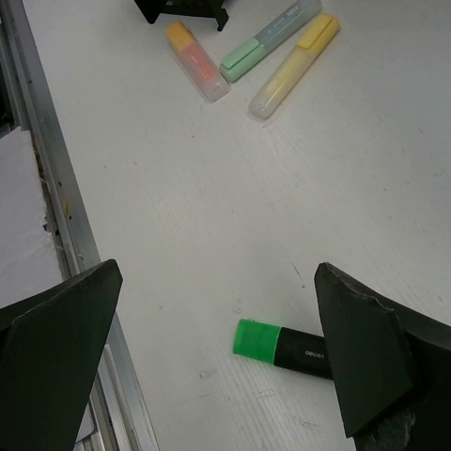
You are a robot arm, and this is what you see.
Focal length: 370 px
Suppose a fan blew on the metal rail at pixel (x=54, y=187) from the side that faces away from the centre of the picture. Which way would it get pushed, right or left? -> Right.
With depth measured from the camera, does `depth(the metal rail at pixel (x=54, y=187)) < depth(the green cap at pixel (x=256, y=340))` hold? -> No.
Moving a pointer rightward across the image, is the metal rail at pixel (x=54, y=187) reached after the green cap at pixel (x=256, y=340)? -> No.
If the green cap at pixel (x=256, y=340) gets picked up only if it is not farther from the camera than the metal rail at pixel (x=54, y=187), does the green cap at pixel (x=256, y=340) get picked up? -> Yes.
